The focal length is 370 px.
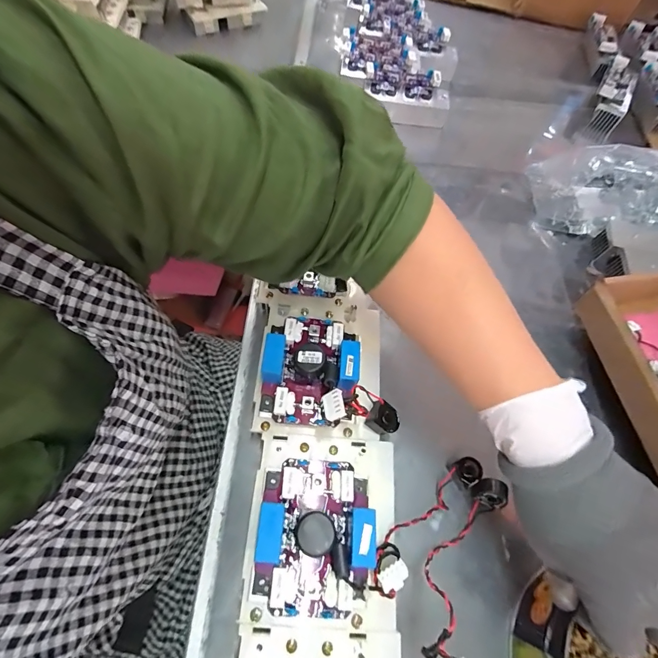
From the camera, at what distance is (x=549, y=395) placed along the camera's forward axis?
0.726ft

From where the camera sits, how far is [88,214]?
17.0cm

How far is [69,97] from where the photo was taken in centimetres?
14.1

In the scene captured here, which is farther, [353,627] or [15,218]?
[353,627]

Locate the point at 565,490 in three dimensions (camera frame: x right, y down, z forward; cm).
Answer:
(13.7, 9.4, 21.6)

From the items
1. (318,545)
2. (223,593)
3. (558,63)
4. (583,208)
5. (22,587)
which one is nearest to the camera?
(22,587)

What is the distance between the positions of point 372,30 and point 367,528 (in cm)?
70.9

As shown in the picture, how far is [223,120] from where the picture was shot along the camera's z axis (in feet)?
0.611

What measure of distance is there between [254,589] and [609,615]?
0.217 metres

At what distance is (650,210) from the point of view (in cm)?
48.2

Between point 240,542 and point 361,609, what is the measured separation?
104 millimetres

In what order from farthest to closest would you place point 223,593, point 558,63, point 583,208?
point 558,63 → point 583,208 → point 223,593

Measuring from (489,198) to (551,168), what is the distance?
3.93 inches

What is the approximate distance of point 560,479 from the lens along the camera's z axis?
0.218m

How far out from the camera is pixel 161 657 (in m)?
0.424

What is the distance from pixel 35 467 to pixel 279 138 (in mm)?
209

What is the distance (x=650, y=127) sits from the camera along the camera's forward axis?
1.876ft

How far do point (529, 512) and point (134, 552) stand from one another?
0.266 meters

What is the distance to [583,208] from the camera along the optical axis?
49.5cm

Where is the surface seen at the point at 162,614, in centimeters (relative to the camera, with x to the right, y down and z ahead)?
(-17.8, 30.6, 39.8)

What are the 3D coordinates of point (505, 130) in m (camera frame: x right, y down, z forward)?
(0.267, -0.301, 0.561)

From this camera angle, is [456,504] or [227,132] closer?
[227,132]
